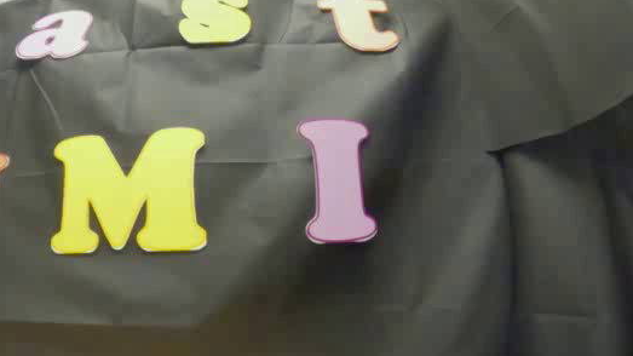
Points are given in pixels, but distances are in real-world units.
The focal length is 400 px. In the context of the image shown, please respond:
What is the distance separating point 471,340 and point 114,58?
3.890ft

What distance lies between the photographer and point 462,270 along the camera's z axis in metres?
0.806

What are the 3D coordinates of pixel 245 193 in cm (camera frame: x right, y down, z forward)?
(-15.2, 3.6, 82.3)

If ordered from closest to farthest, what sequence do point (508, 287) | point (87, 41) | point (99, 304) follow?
1. point (99, 304)
2. point (508, 287)
3. point (87, 41)

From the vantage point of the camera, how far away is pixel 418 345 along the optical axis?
2.492 feet

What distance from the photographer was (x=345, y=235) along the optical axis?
31.59 inches

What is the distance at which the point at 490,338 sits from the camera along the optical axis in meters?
0.759

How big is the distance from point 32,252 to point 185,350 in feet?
1.436

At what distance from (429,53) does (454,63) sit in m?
0.079

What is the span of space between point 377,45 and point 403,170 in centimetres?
41.1

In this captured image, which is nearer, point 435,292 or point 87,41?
point 435,292

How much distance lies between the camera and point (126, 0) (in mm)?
990

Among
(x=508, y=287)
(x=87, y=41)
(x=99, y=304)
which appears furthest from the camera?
(x=87, y=41)

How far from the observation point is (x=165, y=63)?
93.2cm

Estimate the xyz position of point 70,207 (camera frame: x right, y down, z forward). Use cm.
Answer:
(-54.2, 5.3, 74.0)

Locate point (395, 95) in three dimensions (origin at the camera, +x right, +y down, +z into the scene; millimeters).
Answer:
(201, -237, 932)

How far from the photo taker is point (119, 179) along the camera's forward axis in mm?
788

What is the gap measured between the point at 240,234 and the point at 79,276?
0.370 meters

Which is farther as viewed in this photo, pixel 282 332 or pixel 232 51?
pixel 232 51

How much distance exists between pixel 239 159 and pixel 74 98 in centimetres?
47.1

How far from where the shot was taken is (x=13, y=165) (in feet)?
2.450

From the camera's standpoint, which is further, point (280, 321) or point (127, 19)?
point (127, 19)

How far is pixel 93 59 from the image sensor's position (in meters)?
0.895
